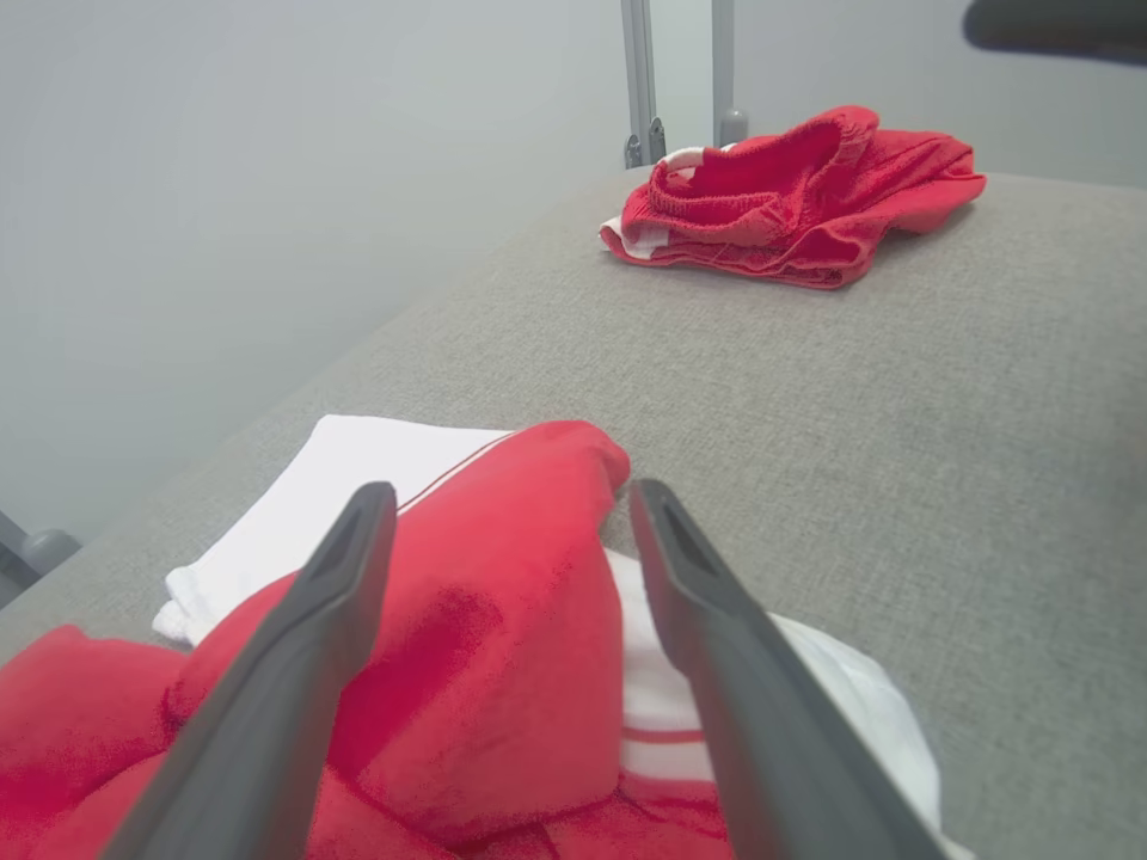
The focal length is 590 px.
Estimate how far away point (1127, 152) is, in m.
0.60
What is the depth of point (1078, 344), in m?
0.22
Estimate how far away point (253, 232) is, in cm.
55.8
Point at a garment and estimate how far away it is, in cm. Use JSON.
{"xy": [776, 207], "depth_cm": 27.7}
